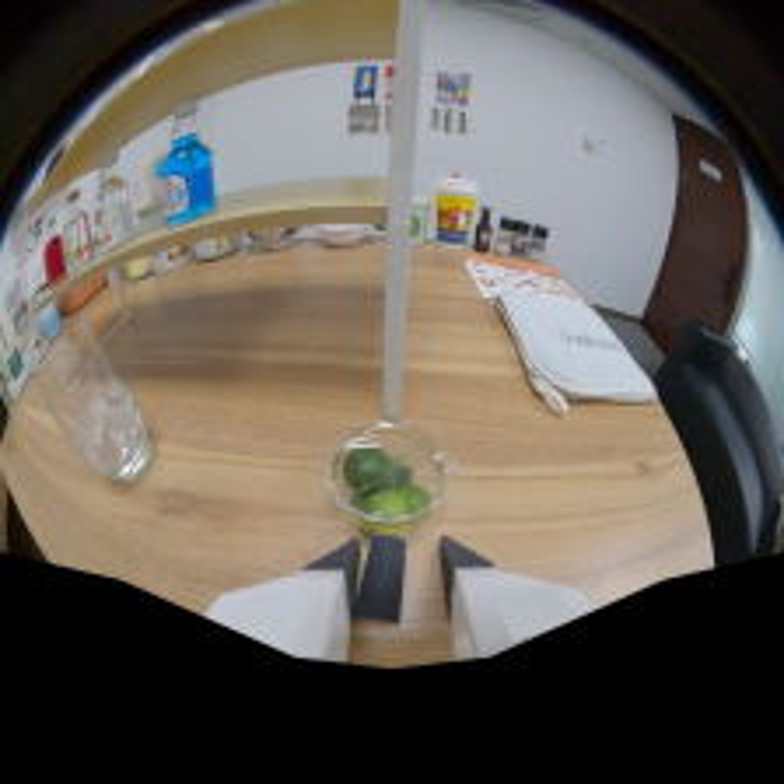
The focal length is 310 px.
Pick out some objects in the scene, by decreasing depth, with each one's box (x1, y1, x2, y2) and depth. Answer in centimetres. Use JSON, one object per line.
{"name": "spice jar", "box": [511, 220, 532, 259], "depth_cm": 52.5}
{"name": "small dark bottle", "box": [476, 206, 494, 252], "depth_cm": 52.1}
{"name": "spice jar", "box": [528, 224, 550, 262], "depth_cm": 52.1}
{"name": "spice jar", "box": [494, 217, 514, 256], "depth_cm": 51.5}
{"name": "white bowl", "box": [318, 224, 368, 245], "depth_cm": 50.1}
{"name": "white folded cloth", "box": [497, 294, 658, 413], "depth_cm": 29.0}
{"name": "wooden shelf", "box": [35, 178, 388, 312], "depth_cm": 14.1}

